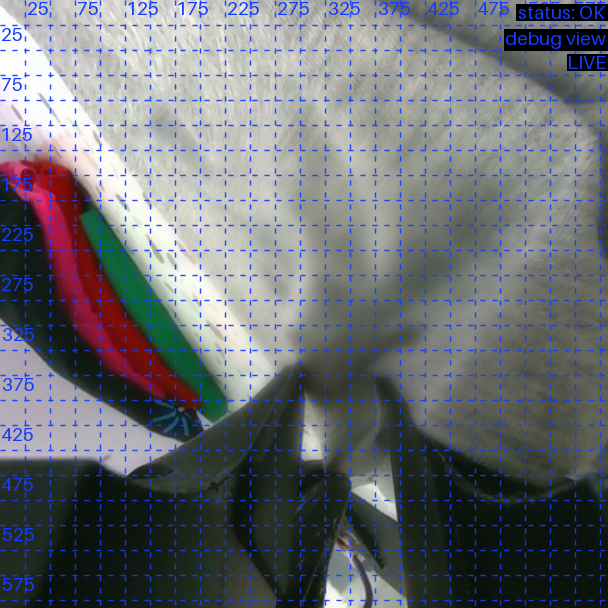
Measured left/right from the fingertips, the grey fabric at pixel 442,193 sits 0.017 m to the right.
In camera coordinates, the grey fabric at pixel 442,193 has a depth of 0.085 m.
